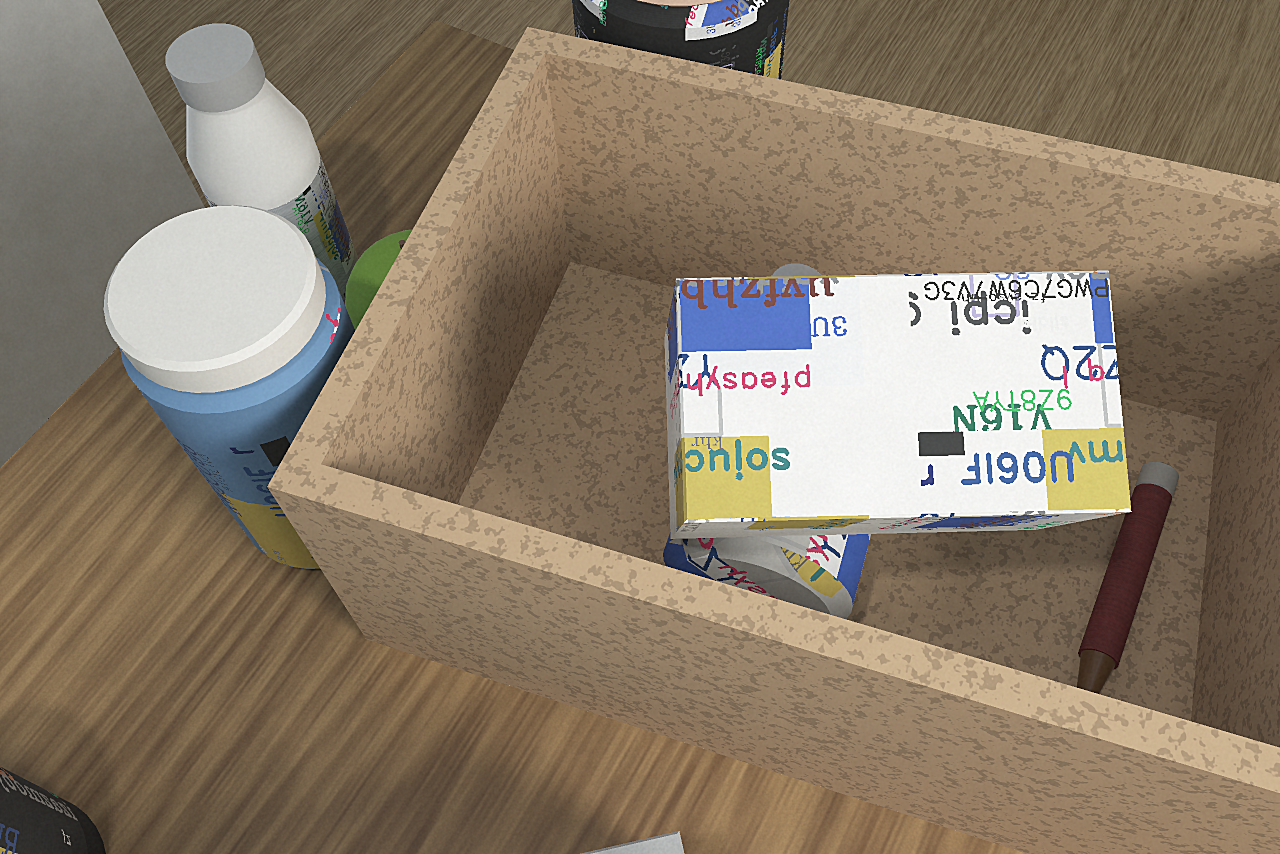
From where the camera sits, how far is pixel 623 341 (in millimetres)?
484

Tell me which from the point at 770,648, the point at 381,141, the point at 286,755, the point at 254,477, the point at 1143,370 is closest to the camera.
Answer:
the point at 770,648

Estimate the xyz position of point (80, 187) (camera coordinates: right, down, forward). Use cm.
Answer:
(-41.7, -17.9, 84.5)

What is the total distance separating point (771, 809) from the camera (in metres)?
0.385

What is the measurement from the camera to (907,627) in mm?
414

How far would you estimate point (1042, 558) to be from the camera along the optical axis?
0.427m

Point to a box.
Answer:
[892, 404]

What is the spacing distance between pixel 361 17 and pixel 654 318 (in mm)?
1488

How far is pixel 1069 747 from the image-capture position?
0.940 feet

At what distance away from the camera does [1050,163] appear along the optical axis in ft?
1.231

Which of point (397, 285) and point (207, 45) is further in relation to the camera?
point (207, 45)

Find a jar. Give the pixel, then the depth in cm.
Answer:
(231, 350), 32.1 cm

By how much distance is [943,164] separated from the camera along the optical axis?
1.281 feet

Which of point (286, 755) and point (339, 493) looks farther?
point (286, 755)

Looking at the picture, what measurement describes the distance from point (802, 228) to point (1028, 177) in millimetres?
89

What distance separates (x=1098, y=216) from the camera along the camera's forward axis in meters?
0.387

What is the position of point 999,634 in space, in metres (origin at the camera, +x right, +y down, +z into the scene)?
(0.131, 0.075, 0.412)

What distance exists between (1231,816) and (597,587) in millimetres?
173

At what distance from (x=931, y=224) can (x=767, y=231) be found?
0.214 feet
